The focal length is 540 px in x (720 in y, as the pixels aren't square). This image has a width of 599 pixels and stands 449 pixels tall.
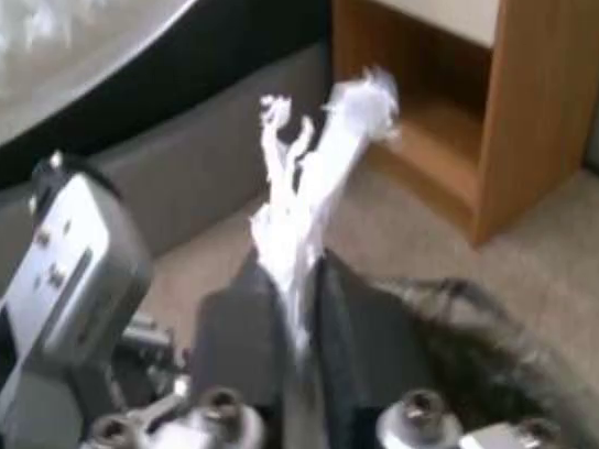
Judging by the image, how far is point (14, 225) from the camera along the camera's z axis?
0.881 metres

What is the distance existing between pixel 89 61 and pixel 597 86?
3.081 feet

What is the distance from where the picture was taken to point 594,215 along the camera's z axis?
108.7cm

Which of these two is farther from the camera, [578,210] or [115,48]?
[578,210]

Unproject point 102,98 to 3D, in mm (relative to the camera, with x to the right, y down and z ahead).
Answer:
(-350, -167, 934)

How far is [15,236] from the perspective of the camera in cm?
88.9

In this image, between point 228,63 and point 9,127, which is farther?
point 228,63

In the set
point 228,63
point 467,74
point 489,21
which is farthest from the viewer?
point 467,74

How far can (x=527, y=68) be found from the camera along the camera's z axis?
93.9 cm

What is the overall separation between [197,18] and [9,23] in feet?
1.058

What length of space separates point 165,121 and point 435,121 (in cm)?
58.2

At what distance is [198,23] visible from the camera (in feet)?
3.276

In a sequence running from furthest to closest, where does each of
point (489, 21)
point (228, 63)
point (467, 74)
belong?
point (467, 74), point (228, 63), point (489, 21)

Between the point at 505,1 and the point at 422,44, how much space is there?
0.532m

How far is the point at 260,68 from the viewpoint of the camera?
112.0cm

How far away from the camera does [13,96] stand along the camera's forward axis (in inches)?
33.37

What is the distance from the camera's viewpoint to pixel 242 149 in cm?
111.6

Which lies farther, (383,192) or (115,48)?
(383,192)

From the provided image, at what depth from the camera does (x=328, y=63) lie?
1222mm

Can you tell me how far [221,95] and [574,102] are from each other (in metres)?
0.663

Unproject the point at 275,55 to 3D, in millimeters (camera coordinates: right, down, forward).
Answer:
(-54, -260, 1135)

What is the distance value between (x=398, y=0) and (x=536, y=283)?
0.443m

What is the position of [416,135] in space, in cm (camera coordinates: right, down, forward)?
(24.4, -13.9, 119.0)
